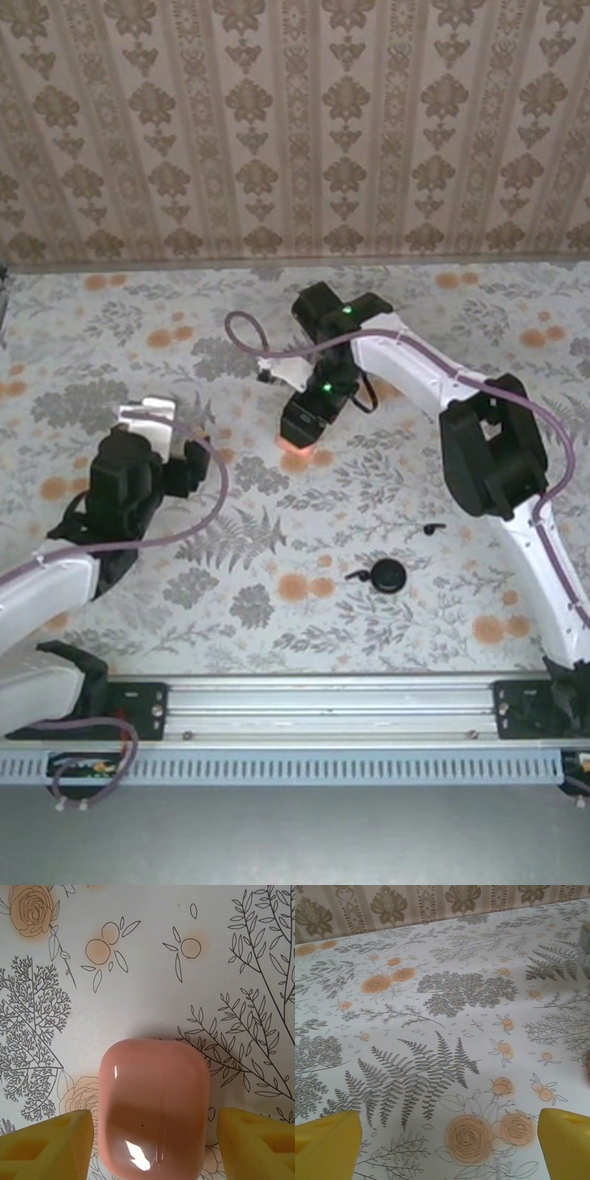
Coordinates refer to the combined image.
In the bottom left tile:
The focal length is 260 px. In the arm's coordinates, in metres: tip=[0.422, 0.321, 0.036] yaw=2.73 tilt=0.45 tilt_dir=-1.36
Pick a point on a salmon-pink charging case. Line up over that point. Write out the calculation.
Salmon-pink charging case: at (153, 1111)
Going straight down, the gripper lands at: (155, 1120)
Offset right in the image ≈ 0.000 m
Offset up in the image ≈ 0.004 m
Image right, in the arm's axes = (cos(yaw), sin(yaw)) = (cos(2.73), sin(2.73)) = (-0.916, 0.400)
Image up, in the arm's axes = (-sin(yaw), cos(yaw)) = (-0.400, -0.916)
Move = offset right * image right + offset up * image up = 0.000 * (-0.916, 0.400) + 0.004 * (-0.400, -0.916) = (-0.002, -0.004) m
Target = tip + move = (0.422, 0.321) + (-0.002, -0.004) = (0.420, 0.317) m
Length of the move = sqrt((-0.002)^2 + (-0.004)^2) = 0.004 m
Lined up before moving (within 0.02 m)? 0.004 < 0.02, so yes
